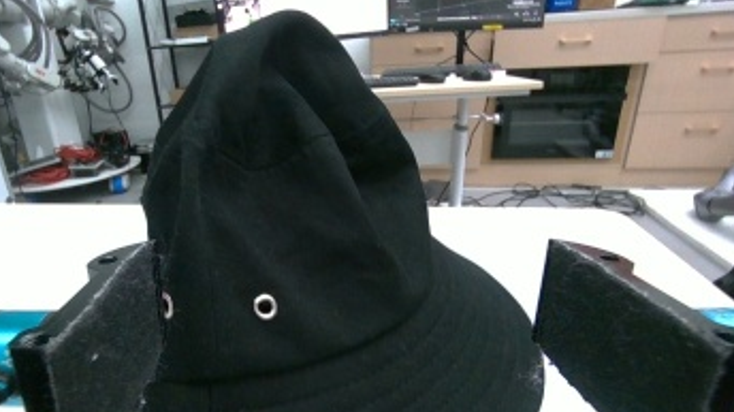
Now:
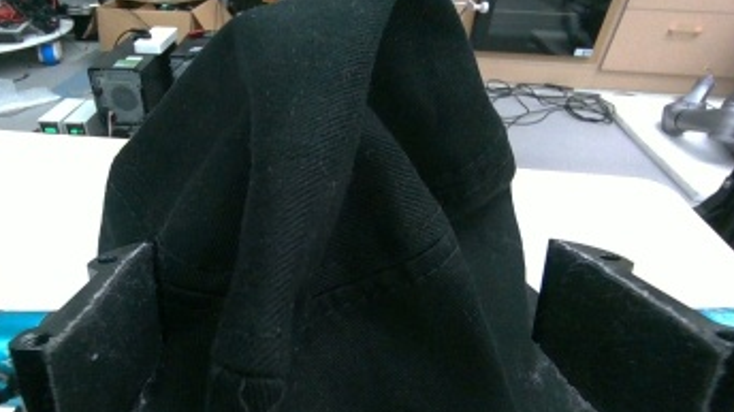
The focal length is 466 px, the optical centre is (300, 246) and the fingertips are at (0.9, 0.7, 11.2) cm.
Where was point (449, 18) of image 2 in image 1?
[332, 44]
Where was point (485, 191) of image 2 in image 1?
[370, 134]
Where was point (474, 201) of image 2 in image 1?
[363, 139]
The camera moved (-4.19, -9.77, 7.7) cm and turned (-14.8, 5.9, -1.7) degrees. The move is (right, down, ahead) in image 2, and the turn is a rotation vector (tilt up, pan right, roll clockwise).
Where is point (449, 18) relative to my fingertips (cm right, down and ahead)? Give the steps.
In image 1: (332, 44)
Lens distortion: small
With the camera's turn undone = (332, 44) rotated by (14.8, -5.9, 1.7) degrees = (294, -120)
Disparity in x = 294 - 449 = -155 px
Pixels from centre = 294 - 300 = -6 px
Depth = (focal length * move right - pixels from centre * move ahead) / disparity = (466 * (-4.19) - (-6) * 7.7) / (-155) = (-1952.54 - (-46.2)) / (-155) = -1906.34 / (-155) = 12.3 cm
Right of the camera = (x - centre x) * depth / focal length = (449 - 300) * 12.3 / 466 = 3.9 cm
Down from the camera = (y - centre y) * depth / focal length = (18 - 246) * 12.3 / 466 = -6.0 cm
From the fingertips = (right, down, depth) - fingertips = (3.9, -6.0, 12.3) - (0.9, 0.7, 11.2) = (3.0, -6.7, 1.1) cm
Would the fingertips close on that exact spot? no
